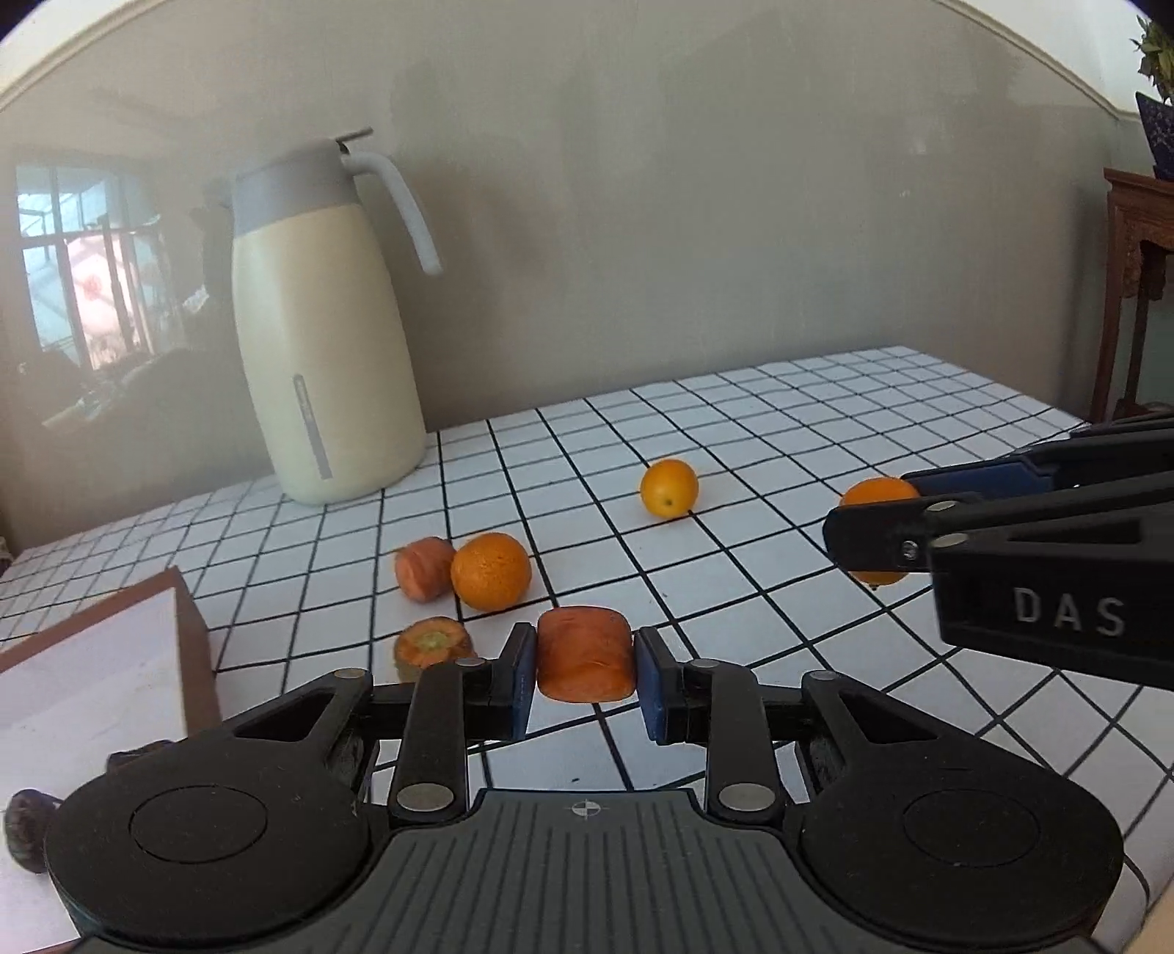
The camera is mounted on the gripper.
If the camera's axes are x right, y up, z forward, what are the coordinates of the cream thermos jug relative to the camera, in cm?
(-18.0, 10.9, 33.6)
Determine the vector, in cm, from the camera's origin to the black grid, with components along x right, y up, z forward.
(-17.5, -5.2, 29.6)
